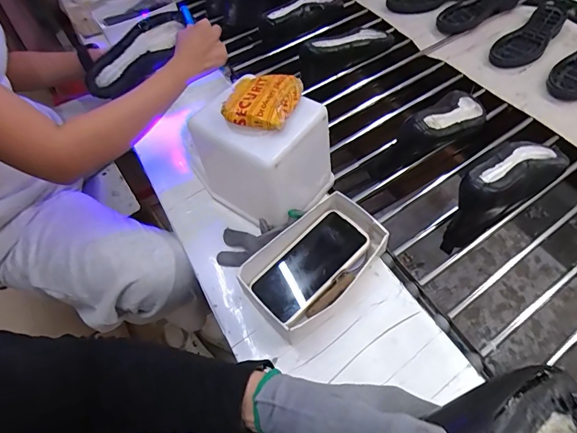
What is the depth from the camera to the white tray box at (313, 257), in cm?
52.7
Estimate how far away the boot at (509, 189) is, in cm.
63.0
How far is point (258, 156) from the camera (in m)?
0.50
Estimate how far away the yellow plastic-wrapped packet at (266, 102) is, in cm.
50.6
